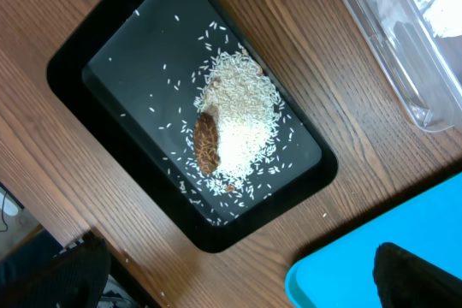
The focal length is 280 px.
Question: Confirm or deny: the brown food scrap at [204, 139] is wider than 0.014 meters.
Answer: Yes.

